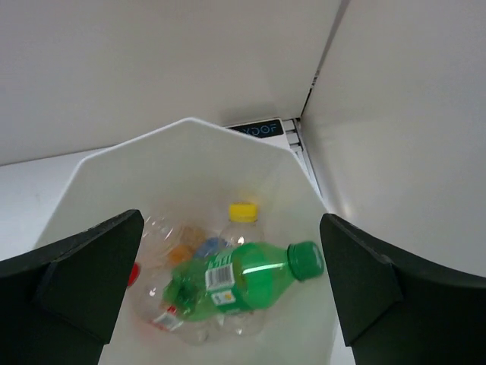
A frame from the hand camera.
### Answer right or left: which side of the gripper is the cap at (306, 260) on in the image?
right

### In the wrist camera's frame, what's the left/right, up/down and forward/back translation from the cap at (306, 260) to the green bottle at (245, 277)?
5.0 cm to the left, then 1.8 cm down, then 1.1 cm forward

